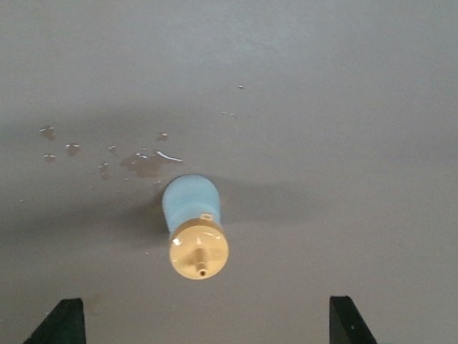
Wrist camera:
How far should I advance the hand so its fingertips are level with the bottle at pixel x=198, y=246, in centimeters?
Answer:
20.4
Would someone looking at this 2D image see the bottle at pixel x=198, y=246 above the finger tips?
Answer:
yes
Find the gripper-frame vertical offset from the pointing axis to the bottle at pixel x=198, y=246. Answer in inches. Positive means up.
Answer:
-1.9
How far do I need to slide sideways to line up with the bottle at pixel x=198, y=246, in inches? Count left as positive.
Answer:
0.8
